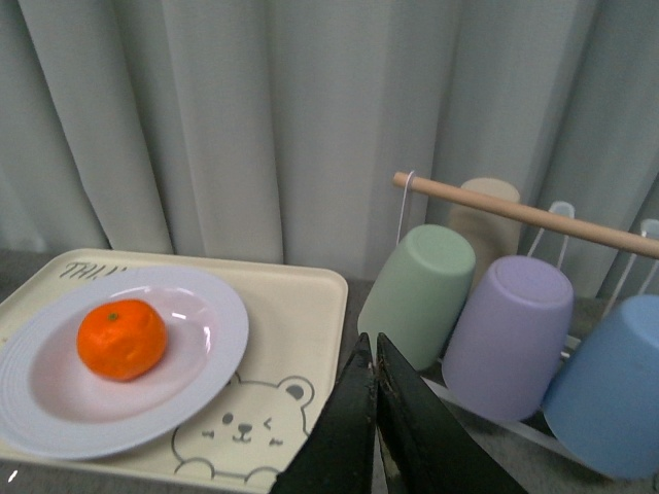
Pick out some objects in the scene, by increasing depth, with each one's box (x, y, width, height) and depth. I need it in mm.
- blue cup: [543, 295, 116, 185]; 251 mm
- purple cup: [442, 255, 132, 166]; 269 mm
- green cup: [357, 224, 119, 146]; 295 mm
- cup drying rack: [392, 171, 267, 293]; 309 mm
- pink plate: [0, 267, 248, 192]; 340 mm
- cream tray: [0, 249, 348, 244]; 346 mm
- beige cup: [447, 177, 74, 112]; 362 mm
- gray curtain: [0, 0, 659, 279]; 439 mm

